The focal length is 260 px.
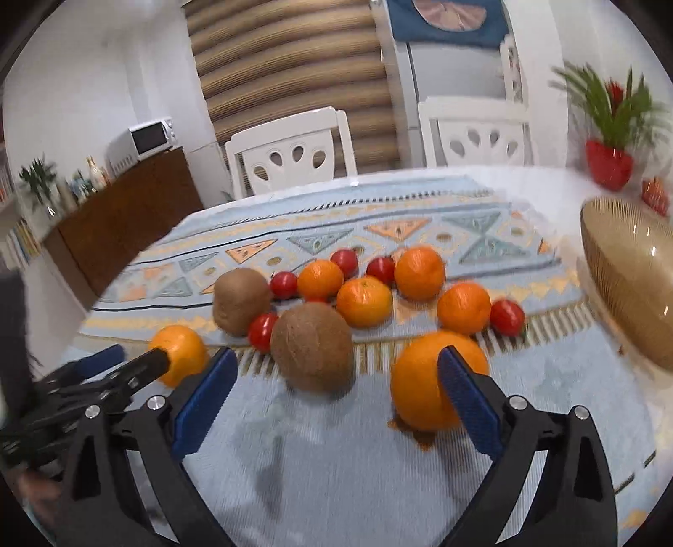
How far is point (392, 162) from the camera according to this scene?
1.632 m

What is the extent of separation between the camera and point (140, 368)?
0.119 m

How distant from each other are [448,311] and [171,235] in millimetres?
598

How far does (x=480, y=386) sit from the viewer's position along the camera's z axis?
0.076 m

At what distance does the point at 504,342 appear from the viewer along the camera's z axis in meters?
0.162

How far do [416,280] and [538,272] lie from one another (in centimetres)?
13.9

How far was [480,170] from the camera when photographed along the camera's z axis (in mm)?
477

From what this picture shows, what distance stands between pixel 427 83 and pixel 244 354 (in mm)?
1154

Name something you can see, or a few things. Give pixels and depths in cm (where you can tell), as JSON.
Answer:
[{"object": "bowl", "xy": [630, 278]}, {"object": "kiwi", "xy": [313, 347], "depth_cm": 15.0}]

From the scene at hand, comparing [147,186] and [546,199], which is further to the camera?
[147,186]

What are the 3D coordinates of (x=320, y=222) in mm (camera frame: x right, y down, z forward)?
(-23, -76, 355)

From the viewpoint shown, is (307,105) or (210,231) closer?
(210,231)

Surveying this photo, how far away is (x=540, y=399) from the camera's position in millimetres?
118

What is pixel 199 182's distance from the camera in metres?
1.766

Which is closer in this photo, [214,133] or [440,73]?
[440,73]

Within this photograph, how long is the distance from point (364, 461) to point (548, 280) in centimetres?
22.7

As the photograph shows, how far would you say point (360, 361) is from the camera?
0.600ft

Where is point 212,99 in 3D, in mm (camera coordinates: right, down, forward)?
(-898, -1292, 1392)
